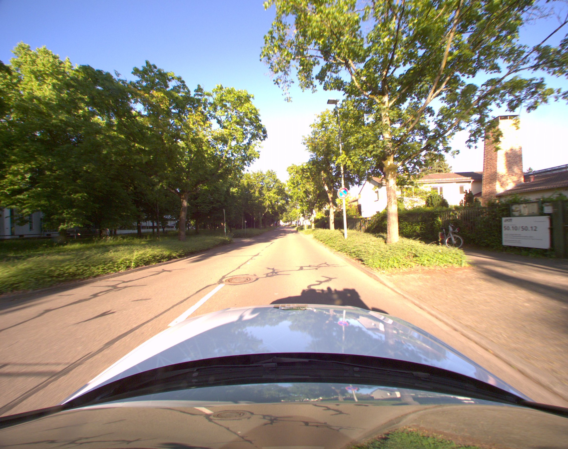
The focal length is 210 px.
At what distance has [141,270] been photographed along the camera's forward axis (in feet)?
29.2

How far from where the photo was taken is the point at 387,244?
7.39m

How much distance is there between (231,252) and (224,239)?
4962 millimetres

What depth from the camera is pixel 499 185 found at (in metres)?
25.2

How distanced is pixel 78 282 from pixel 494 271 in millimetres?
12229

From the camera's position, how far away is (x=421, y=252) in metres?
6.26

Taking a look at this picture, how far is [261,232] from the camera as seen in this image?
3821 cm

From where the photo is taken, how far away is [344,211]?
41.4 meters

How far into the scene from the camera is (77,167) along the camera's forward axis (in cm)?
1271

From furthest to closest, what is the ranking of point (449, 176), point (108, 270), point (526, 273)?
point (449, 176)
point (108, 270)
point (526, 273)

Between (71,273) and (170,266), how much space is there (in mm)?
3054

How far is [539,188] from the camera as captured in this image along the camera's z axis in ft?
68.6

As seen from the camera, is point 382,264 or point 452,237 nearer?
point 382,264

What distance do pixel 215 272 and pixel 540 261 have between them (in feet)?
32.2

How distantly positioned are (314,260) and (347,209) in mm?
34339

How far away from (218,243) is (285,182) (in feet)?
159

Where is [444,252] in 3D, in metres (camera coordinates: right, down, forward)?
(4.60, 0.85, 6.24)

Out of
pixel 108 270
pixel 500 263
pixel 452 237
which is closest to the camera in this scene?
pixel 500 263

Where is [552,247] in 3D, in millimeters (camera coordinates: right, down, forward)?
(7909, 727, 6349)

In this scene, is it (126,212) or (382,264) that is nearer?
(382,264)

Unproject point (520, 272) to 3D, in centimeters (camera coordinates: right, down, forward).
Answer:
(556, 117, 509)

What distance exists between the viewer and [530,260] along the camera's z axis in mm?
6201
